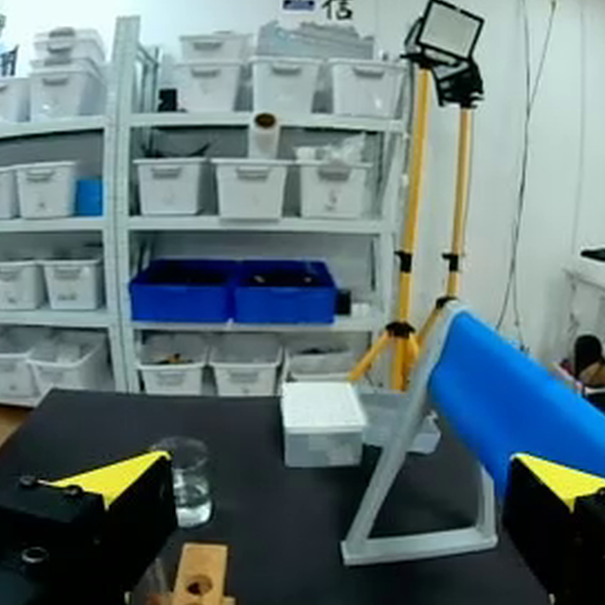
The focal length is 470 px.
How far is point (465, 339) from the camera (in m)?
0.34
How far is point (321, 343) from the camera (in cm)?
239.9
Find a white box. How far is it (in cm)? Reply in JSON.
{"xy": [321, 414], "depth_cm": 60.0}
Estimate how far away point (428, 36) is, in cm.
150.9
